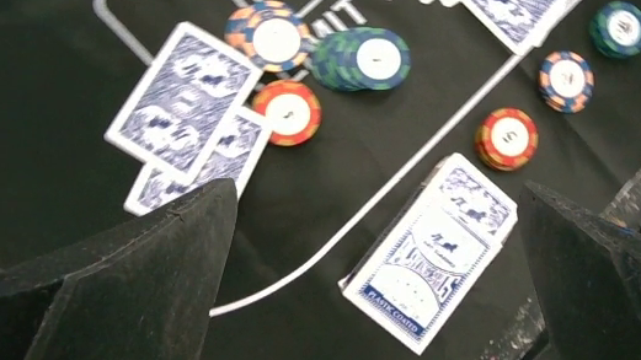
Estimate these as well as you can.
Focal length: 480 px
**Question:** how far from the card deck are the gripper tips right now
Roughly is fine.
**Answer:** about 18 centimetres

